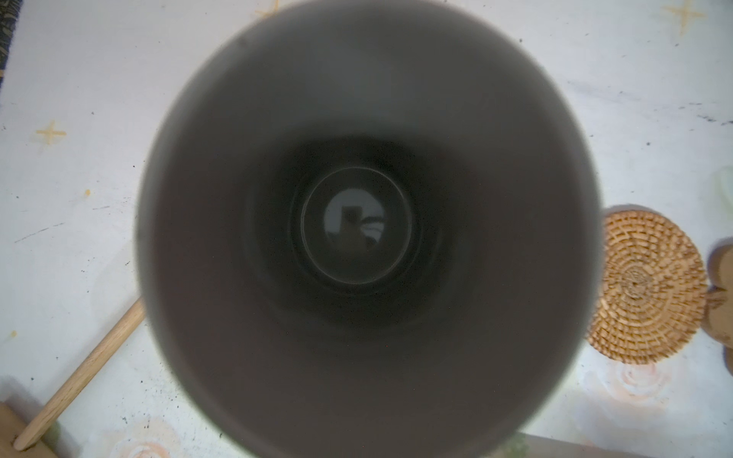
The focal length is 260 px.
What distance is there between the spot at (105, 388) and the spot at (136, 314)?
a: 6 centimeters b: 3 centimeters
a: 6 centimeters
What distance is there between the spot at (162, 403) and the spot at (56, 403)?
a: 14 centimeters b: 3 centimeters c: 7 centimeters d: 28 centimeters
c: 7 centimeters
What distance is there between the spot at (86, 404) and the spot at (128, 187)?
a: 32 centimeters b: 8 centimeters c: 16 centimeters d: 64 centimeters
c: 16 centimeters
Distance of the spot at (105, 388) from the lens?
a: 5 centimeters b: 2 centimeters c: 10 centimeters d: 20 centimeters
d: 20 centimeters
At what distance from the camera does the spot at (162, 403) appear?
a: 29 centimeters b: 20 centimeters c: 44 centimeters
b: 20 centimeters
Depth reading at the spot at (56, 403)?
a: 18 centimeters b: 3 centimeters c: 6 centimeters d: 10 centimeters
a: 18 centimeters
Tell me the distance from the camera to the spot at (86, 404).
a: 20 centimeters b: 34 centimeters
a: 20 centimeters
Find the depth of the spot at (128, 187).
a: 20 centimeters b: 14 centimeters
a: 20 centimeters
